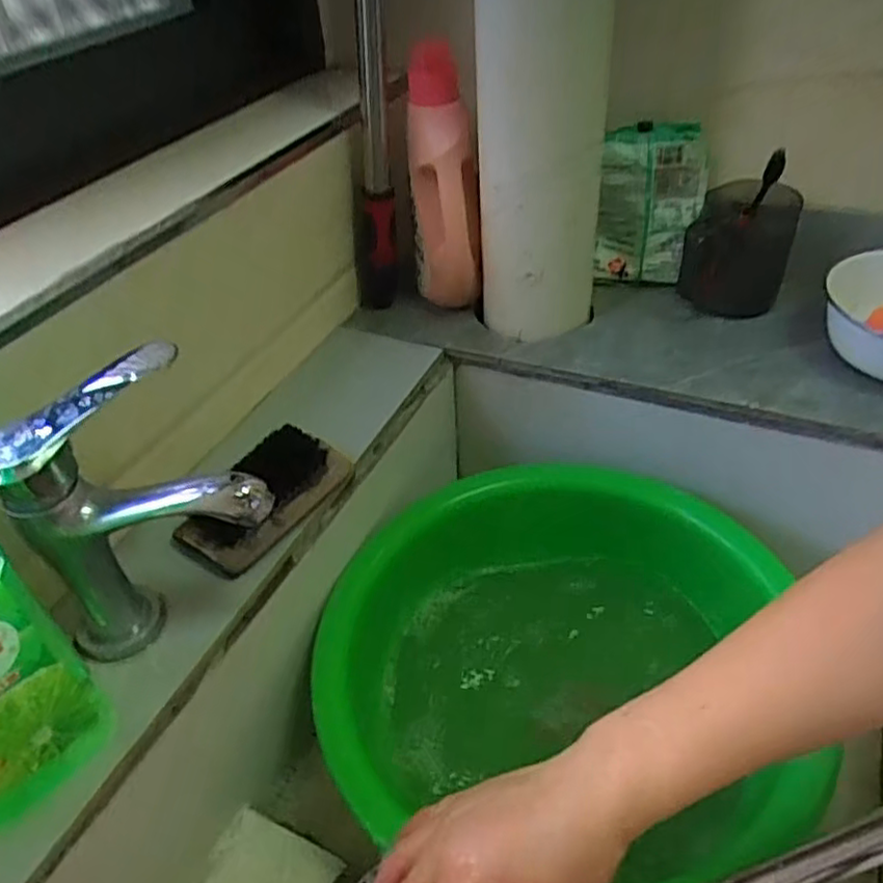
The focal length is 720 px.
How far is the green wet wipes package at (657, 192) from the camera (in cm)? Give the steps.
Edge pixels: (659, 122), (645, 283)
True span parallel to the image plane ≈ 16.1 cm
Apparent span = √((659 - 645)² + (283 - 122)²) = 162 px
Distance = focal length · true span / apparent span = 720 · 16.1 / 162 = 71.6 cm
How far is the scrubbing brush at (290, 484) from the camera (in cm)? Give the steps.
Edge pixels: (196, 561), (323, 441)
True span parallel to the image plane ≈ 12.8 cm
Apparent span = √((323 - 196)² + (561 - 441)²) = 175 px
Distance = focal length · true span / apparent span = 720 · 12.8 / 175 = 52.7 cm
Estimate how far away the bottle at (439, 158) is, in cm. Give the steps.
Edge pixels: (433, 38), (453, 309)
True span parallel to the image plane ≈ 24.7 cm
Apparent span = √((453 - 433)² + (309 - 38)²) = 272 px
Distance = focal length · true span / apparent span = 720 · 24.7 / 272 = 65.4 cm
